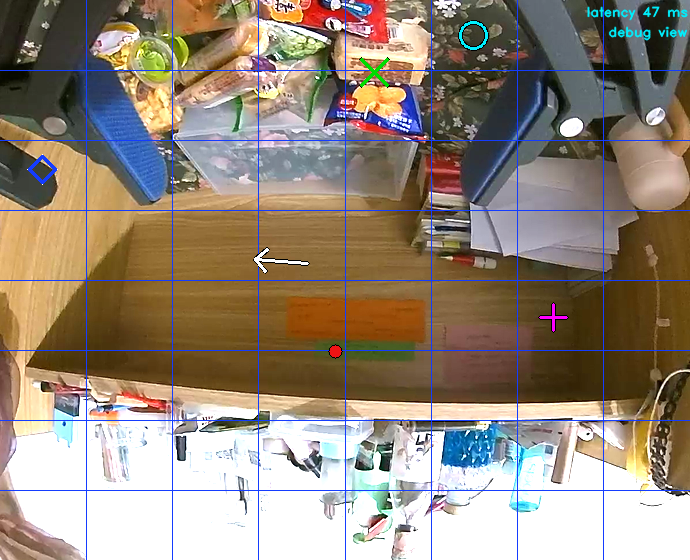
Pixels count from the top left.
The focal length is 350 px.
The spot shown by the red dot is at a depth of 51 centimetres.
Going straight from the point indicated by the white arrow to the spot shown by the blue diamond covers 45 centimetres.
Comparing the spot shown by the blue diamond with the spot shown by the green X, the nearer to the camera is the spot shown by the blue diamond.
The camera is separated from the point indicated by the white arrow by 55 centimetres.
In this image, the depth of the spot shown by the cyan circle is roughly 25 centimetres.
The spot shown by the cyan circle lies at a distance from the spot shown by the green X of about 10 centimetres.
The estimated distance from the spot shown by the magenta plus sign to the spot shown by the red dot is 35 centimetres.
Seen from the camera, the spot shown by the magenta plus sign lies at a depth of 49 centimetres.
